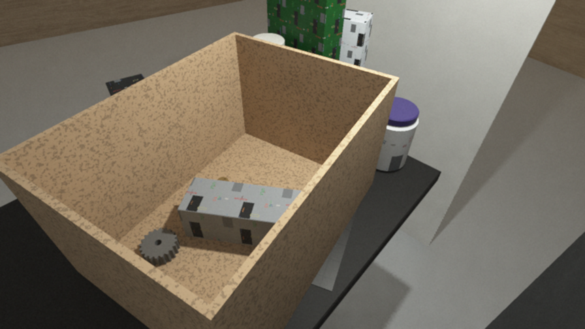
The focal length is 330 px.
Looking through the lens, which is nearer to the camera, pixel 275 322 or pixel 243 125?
pixel 275 322

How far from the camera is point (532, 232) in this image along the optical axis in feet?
4.42

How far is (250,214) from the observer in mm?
484

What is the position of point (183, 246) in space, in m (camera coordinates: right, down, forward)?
(-0.170, 0.128, 0.522)

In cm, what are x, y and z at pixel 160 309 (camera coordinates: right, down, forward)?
(-12.3, 13.5, 31.0)

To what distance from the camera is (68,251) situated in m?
0.41

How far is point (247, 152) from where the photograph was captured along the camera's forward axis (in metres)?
0.69

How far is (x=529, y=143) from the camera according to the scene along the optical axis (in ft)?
5.79

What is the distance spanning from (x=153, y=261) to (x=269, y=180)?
24.1 centimetres

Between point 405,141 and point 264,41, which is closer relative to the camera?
point 264,41

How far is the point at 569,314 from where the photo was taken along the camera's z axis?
422mm

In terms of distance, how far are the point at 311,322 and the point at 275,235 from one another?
0.740 ft

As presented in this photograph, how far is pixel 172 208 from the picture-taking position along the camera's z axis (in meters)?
0.58

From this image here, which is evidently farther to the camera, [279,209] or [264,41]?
[264,41]

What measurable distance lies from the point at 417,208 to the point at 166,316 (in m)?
1.08

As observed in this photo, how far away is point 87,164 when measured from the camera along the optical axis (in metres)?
0.43

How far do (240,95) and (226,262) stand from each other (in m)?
0.33
